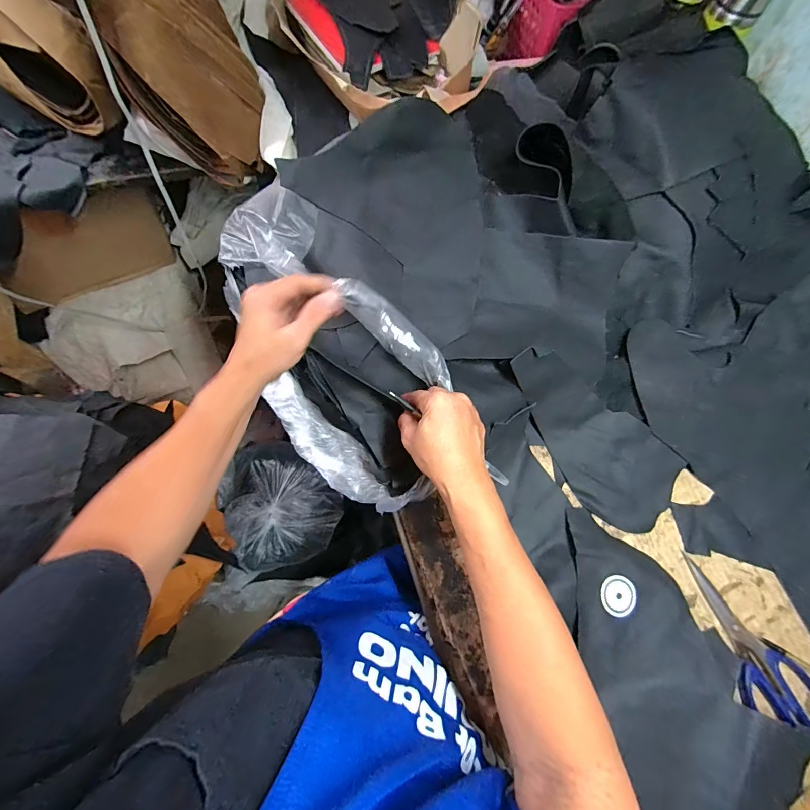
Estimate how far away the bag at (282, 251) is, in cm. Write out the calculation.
Edge pixels: (218, 248), (429, 488)
Physical span ≈ 36.0 cm
Apparent span = √((429 - 218)² + (488 - 248)²) = 320 px
Focal length ≈ 370 px
Distance from the camera = focal length × physical span / apparent span = 370 × 36.0 / 320 = 41.6 cm
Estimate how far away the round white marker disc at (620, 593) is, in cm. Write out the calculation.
Edge pixels: (618, 574), (618, 618)
Physical span ≈ 4.7 cm
Apparent span = 618 - 574 = 44 px
Distance from the camera = focal length × physical span / apparent span = 370 × 4.7 / 44 = 39.5 cm
